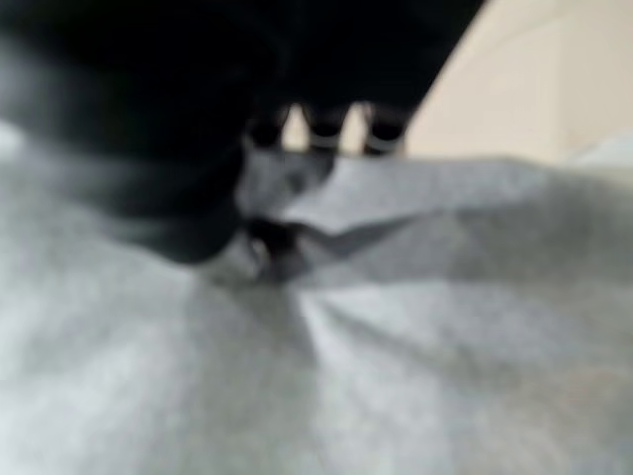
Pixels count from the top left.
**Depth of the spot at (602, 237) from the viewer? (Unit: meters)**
Approx. 0.102 m

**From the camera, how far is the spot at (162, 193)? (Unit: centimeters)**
Approx. 6.1 cm

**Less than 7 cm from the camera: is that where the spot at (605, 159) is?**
No

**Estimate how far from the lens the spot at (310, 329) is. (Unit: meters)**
Approx. 0.096 m

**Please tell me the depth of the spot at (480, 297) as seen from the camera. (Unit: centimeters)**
Approx. 9.7 cm

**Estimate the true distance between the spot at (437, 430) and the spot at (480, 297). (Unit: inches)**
Approx. 1.7 in

